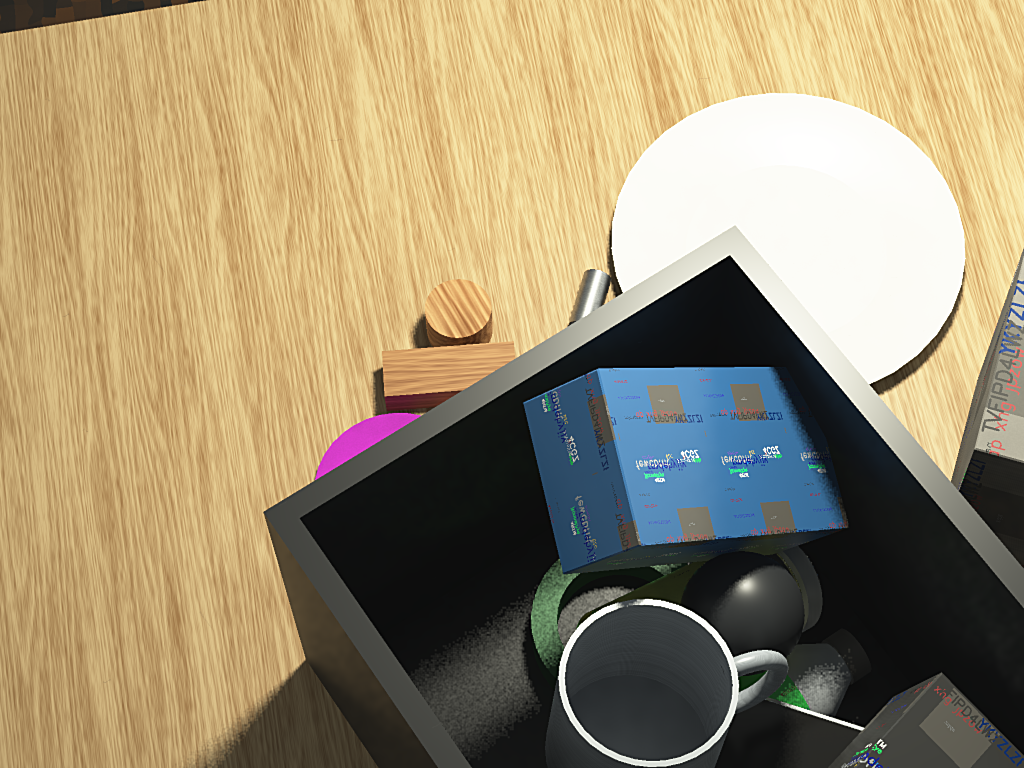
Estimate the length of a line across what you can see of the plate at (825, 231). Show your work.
Physical size ~ 22.3 cm
Endpoints: (638, 162), (961, 282)
Apparent size = sqrt((961 - 638)**2 + (282 - 162)**2) = 345 px
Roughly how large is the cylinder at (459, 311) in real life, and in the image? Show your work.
Physical size ~ 4.1 cm
Endpoints: (425, 314), (491, 309)
Apparent size = sqrt((491 - 425)**2 + (314 - 309)**2) = 66 px
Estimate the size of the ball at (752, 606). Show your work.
Physical size ~ 6.4 cm
Endpoints: (706, 562), (794, 646)
Apparent size = sqrt((794 - 706)**2 + (646 - 562)**2) = 122 px
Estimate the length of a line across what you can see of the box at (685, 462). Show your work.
Physical size ~ 10.4 cm
Endpoints: (676, 368), (695, 561)
Apparent size = sqrt((695 - 676)**2 + (561 - 368)**2) = 194 px
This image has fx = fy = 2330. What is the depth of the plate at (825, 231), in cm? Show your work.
Distance = focal length * physical size / apparent size = 2330 * 22.3 / 345 = 150.6 cm
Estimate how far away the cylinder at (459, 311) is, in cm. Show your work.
Distance = focal length * physical size / apparent size = 2330 * 4.1 / 66 = 144.7 cm
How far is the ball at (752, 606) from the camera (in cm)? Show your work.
Distance = focal length * physical size / apparent size = 2330 * 6.4 / 122 = 122.2 cm
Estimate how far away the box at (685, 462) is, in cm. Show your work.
Distance = focal length * physical size / apparent size = 2330 * 10.4 / 194 = 124.9 cm
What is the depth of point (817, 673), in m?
1.321
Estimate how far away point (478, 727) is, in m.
1.364
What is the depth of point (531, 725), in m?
1.364
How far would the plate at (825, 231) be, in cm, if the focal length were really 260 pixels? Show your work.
Distance = focal length * physical size / apparent size = 260 * 22.3 / 345 = 16.8 cm
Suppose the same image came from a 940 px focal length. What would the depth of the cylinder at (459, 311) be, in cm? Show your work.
Distance = focal length * physical size / apparent size = 940 * 4.1 / 66 = 58.4 cm
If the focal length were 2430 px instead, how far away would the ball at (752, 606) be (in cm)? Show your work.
Distance = focal length * physical size / apparent size = 2430 * 6.4 / 122 = 127.5 cm
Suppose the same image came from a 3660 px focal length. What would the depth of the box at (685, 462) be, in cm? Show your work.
Distance = focal length * physical size / apparent size = 3660 * 10.4 / 194 = 196.2 cm
